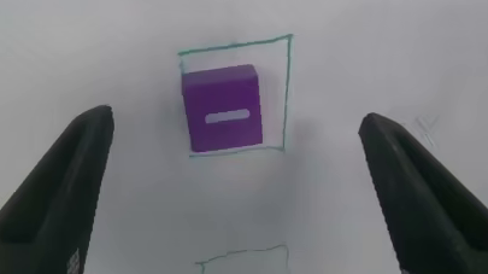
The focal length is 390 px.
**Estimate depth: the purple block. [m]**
0.150

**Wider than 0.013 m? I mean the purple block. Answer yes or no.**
yes

